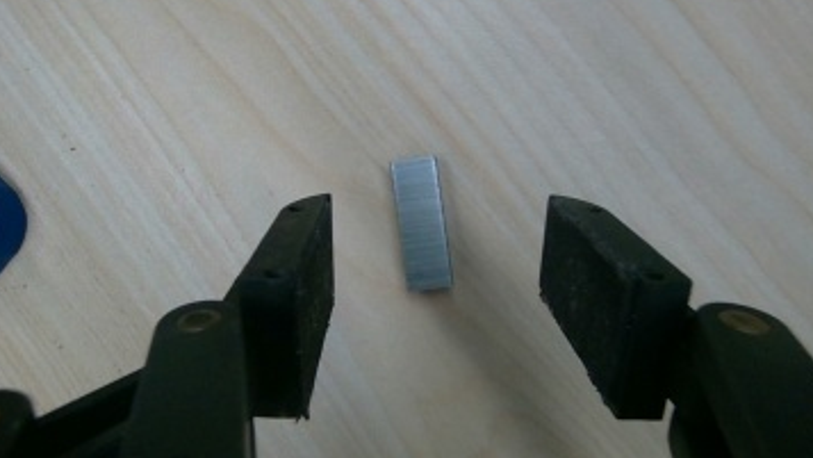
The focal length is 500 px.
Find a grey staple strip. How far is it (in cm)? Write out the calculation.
Pixel: (426, 270)
Opposite edges: (413, 157), (430, 288)
Size in pixels = √((430 − 413)² + (288 − 157)²) = 132 px
True size ≈ 3.6 cm
Depth = focal length × true size / size in pixels = 500 × 3.6 / 132 = 13.6 cm
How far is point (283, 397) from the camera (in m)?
0.074
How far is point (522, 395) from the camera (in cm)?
14.0
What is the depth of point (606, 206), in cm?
14.1
